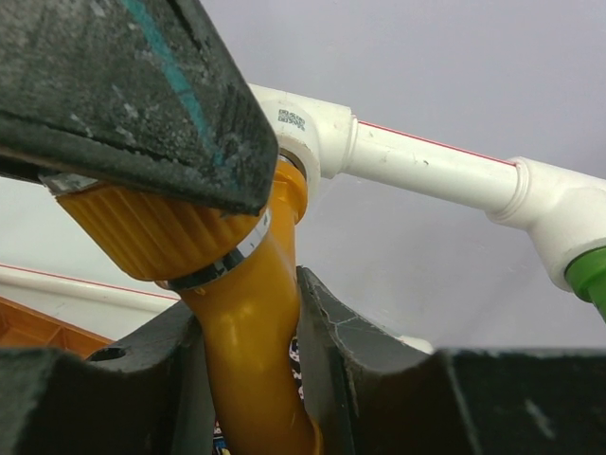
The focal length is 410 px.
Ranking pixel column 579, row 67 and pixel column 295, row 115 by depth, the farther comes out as pixel column 579, row 67.
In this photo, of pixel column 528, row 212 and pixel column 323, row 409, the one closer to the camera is pixel column 323, row 409.
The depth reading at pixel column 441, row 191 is 7.8 inches.
